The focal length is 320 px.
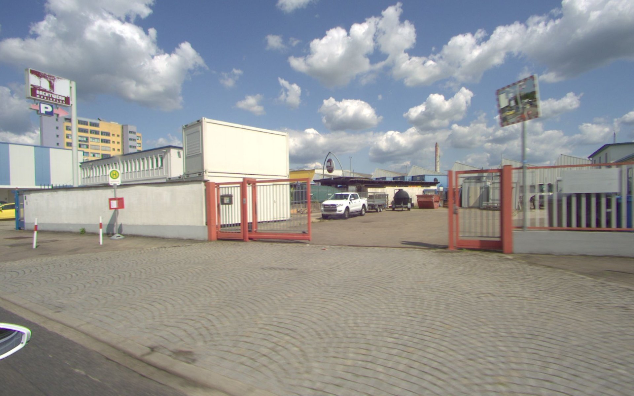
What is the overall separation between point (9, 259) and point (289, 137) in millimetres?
15339

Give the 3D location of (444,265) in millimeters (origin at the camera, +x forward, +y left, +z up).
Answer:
(6825, -2671, -1250)

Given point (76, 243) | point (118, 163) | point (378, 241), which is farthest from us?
point (118, 163)

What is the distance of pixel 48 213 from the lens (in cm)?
1569

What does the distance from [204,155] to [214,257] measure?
9982 mm

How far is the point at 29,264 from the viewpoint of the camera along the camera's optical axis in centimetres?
855

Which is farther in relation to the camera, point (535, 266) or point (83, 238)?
point (83, 238)

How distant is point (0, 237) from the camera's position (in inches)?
555

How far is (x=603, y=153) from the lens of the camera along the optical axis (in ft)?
130

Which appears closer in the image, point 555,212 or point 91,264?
point 555,212

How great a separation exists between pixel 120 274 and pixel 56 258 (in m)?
3.77

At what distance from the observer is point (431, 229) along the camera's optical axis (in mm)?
14772

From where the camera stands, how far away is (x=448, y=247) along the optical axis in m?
8.66

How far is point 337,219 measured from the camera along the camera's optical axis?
22.2 m

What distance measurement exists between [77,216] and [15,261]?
634 centimetres

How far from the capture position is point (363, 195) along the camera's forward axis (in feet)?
98.2

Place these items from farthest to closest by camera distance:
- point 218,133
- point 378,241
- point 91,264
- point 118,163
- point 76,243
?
point 118,163, point 218,133, point 76,243, point 378,241, point 91,264

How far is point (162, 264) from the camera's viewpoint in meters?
7.97

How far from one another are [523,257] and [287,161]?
52.7 feet

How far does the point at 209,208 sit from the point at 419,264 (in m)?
7.57

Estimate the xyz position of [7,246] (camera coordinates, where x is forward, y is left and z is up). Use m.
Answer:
(11.47, 10.95, -1.45)

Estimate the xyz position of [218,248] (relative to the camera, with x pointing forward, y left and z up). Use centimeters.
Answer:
(1008, 307, -133)

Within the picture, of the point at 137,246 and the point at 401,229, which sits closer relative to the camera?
the point at 137,246
